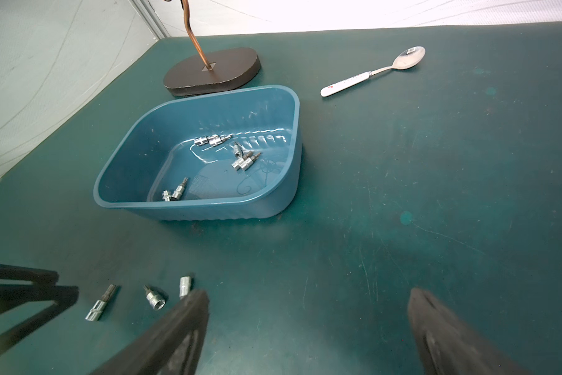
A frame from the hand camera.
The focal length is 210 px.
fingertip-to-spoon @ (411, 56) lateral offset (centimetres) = 18 right
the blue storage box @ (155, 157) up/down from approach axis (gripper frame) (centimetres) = 2 down
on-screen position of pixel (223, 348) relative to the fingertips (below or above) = below
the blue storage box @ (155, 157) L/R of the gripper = left
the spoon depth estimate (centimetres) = 36
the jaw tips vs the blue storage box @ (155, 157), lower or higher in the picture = lower
